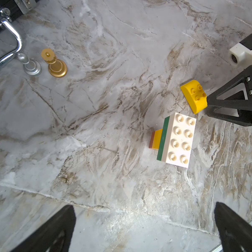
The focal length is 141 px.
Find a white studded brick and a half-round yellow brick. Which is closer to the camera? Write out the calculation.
White studded brick: pixel (177, 142), depth ≈ 18.3 cm
Half-round yellow brick: pixel (194, 96), depth ≈ 28.7 cm
Depths: 18.3 < 28.7
Closer: white studded brick
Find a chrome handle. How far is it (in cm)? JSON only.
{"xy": [19, 40], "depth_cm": 22.7}
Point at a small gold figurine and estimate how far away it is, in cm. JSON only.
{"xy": [55, 63], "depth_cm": 22.4}
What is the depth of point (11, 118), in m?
0.227
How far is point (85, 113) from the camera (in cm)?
25.4
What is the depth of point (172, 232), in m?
0.274
